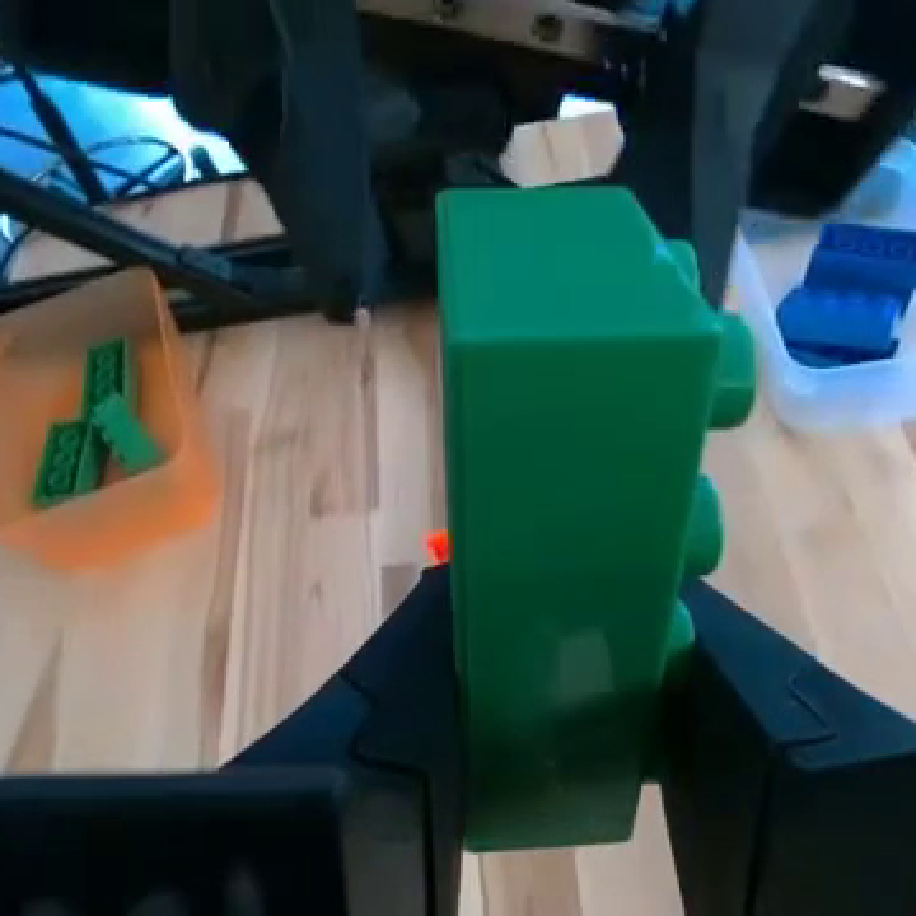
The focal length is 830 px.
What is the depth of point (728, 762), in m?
0.064
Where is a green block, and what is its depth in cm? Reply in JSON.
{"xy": [581, 321], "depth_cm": 6.2}
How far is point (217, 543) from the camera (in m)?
0.504
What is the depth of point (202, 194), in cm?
71.6
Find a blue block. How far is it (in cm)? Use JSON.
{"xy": [868, 255], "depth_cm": 50.1}
